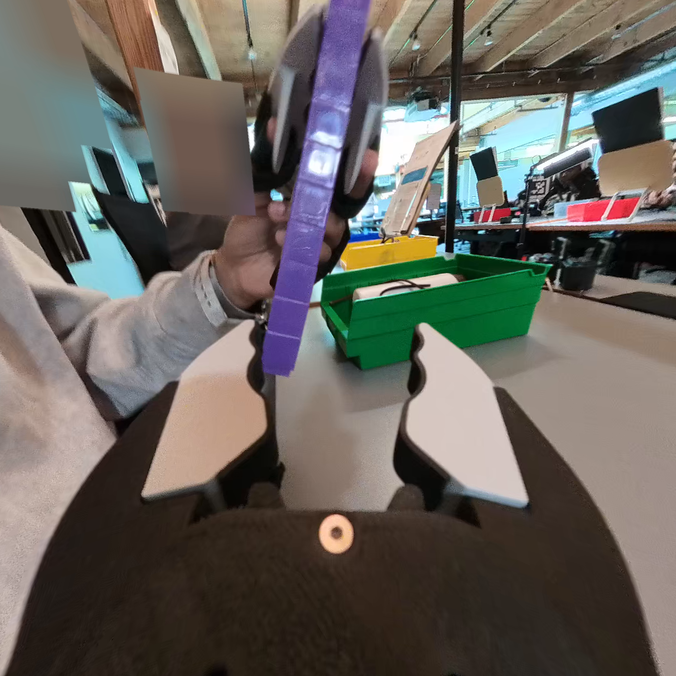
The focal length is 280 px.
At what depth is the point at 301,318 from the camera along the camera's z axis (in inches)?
6.06

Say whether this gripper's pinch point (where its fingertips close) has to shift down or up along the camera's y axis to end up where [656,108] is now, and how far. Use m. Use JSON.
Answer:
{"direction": "up", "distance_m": 1.018}

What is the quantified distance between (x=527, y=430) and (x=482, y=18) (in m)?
5.892

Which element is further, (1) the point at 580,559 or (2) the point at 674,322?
(2) the point at 674,322

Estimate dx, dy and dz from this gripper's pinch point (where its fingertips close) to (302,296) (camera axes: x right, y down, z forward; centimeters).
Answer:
(-1.9, -1.5, 0.7)

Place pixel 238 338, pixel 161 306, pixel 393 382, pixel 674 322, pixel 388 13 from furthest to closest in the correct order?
pixel 388 13 → pixel 674 322 → pixel 393 382 → pixel 161 306 → pixel 238 338

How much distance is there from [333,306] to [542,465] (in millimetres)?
480

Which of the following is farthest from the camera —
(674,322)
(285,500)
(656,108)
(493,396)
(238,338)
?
(656,108)

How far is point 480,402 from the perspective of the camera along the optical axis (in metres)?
0.084

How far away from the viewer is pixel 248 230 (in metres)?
0.225

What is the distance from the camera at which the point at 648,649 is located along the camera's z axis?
0.042 metres

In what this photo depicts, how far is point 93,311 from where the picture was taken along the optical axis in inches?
12.08

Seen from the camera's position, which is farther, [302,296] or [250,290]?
[250,290]

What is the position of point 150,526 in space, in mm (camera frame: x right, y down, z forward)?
(-36, 36, 54)

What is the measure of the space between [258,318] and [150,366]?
12.6 centimetres

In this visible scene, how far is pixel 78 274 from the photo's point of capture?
3.294 meters

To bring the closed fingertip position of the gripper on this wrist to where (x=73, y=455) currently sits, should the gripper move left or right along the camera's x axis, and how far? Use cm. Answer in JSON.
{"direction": "left", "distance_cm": 20.7}

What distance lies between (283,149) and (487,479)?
7.78 inches

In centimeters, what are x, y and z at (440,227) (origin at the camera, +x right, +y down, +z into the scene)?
(153.0, -165.6, 424.2)

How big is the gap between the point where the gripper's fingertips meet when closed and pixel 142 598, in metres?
0.117

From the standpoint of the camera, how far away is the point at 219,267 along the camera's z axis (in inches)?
10.34

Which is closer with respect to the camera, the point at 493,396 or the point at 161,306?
the point at 493,396

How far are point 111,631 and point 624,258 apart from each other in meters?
2.285

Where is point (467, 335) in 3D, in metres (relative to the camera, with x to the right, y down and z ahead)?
(0.183, -0.003, 0.401)

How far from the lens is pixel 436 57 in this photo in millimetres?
4679

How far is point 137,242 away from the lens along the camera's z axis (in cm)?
93.3

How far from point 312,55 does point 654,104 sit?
6.645ft
